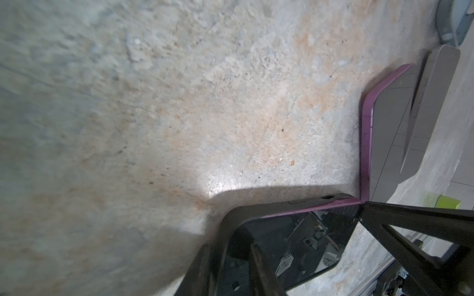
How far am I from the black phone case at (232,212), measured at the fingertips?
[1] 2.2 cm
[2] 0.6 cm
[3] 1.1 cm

1

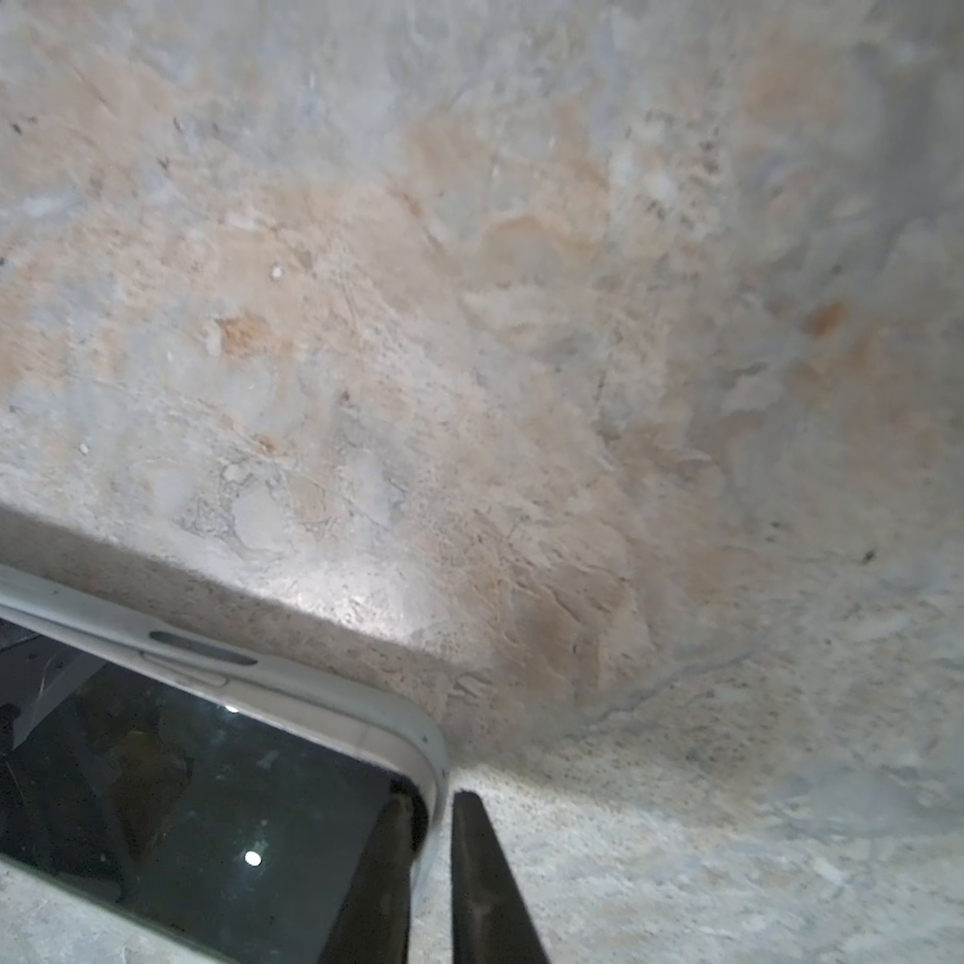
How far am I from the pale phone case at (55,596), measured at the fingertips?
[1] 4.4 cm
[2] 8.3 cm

2

